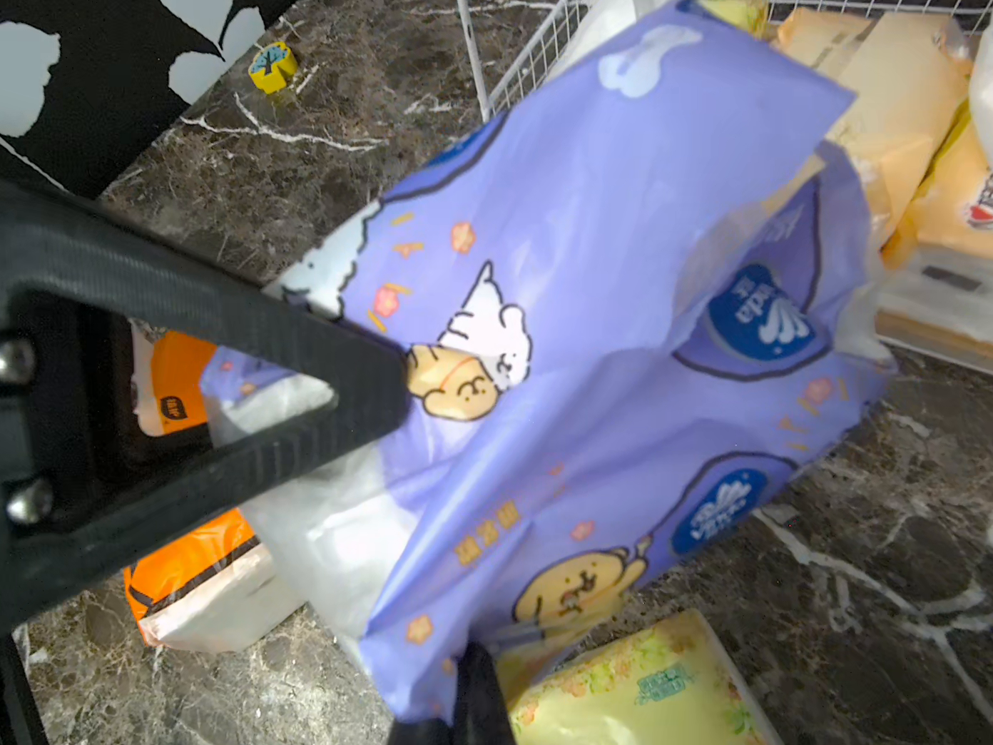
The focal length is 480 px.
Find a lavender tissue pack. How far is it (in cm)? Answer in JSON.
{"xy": [629, 314], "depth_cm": 8.2}
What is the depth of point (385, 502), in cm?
9.3
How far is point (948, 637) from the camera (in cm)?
18.2
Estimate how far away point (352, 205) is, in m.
0.387
